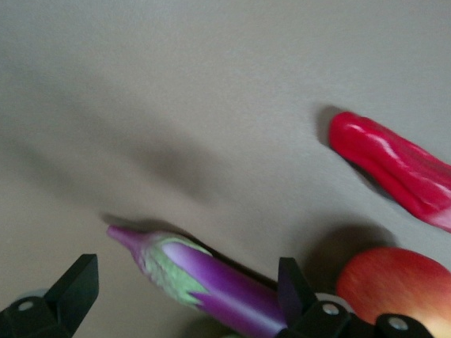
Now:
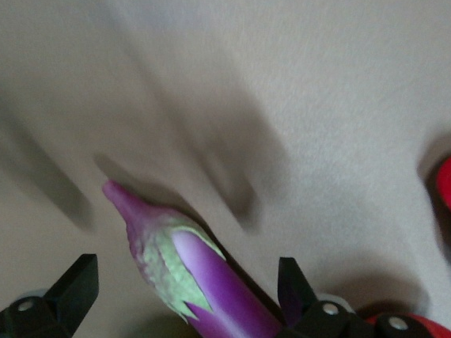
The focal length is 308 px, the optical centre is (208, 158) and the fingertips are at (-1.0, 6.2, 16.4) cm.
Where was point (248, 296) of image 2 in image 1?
[235, 275]
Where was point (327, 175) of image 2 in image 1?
[258, 168]
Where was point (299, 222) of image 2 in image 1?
[256, 208]
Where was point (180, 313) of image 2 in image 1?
[189, 303]
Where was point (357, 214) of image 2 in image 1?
[295, 187]
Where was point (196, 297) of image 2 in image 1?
[193, 285]
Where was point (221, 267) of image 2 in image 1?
[206, 259]
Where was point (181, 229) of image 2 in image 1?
[167, 241]
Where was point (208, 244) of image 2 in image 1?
[191, 247]
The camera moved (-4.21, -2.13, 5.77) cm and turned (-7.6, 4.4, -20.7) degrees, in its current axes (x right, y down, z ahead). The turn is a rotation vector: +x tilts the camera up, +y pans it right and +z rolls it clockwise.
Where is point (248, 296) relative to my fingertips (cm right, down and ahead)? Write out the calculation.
Match in image 1: (235, 275)
Lens distortion: small
Corrected for the turn = (235, 275) rotated by (7.6, -4.4, 20.7) degrees = (177, 229)
Parallax in x = 177 − 248 = -71 px
Pixels from centre = 177 − 208 = -31 px
Depth = (focal length × move right − pixels from centre × move ahead) / parallax = (308 × (-4.21) − (-31) × 5.77) / (-71) = (-1296.68 − (-178.87)) / (-71) = -1117.81 / (-71) = 15.7 cm
Right of the camera = (x − centre x) × depth / focal length = (248 − 208) × 15.7 / 308 = 2.0 cm
Down from the camera = (y − centre y) × depth / focal length = (296 − 158) × 15.7 / 308 = 7.0 cm
From the fingertips = (right, down, depth) − fingertips = (2.0, 7.0, 15.7) − (-1.0, 6.2, 16.4) = (3.0, 0.8, -0.7) cm
Is that point where the fingertips would close? maybe
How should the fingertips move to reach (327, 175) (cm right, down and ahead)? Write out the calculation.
Match in image 1: (258, 168)
Lens distortion: small
Corrected for the turn = (258, 168) rotated by (7.6, -4.4, 20.7) degrees = (235, 141)
Parallax in x = 235 − 327 = -92 px
Pixels from centre = 235 − 208 = 27 px
Depth = (focal length × move right − pixels from centre × move ahead) / parallax = (308 × (-4.21) − 27 × 5.77) / (-92) = (-1296.68 − 155.79) / (-92) = -1452.47 / (-92) = 15.8 cm
Right of the camera = (x − centre x) × depth / focal length = (327 − 208) × 15.8 / 308 = 6.1 cm
Down from the camera = (y − centre y) × depth / focal length = (175 − 158) × 15.8 / 308 = 0.9 cm
From the fingertips = (right, down, depth) − fingertips = (6.1, 0.9, 15.8) − (-1.0, 6.2, 16.4) = (7.1, -5.3, -0.6) cm
Is that point where the fingertips would close? no
